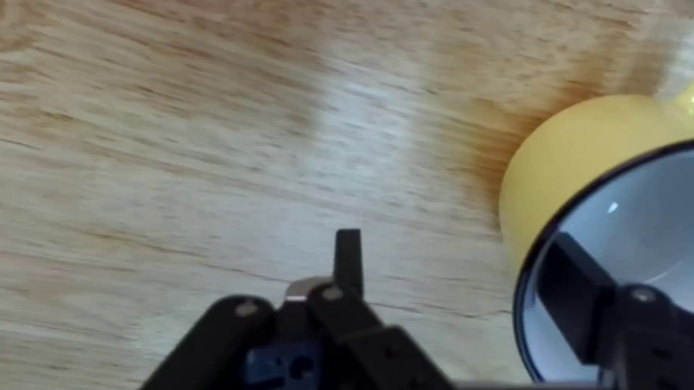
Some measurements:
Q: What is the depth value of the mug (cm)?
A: 17.4
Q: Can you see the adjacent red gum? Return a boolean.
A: false
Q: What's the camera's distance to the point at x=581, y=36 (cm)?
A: 20.0
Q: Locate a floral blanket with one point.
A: no floral blanket in view
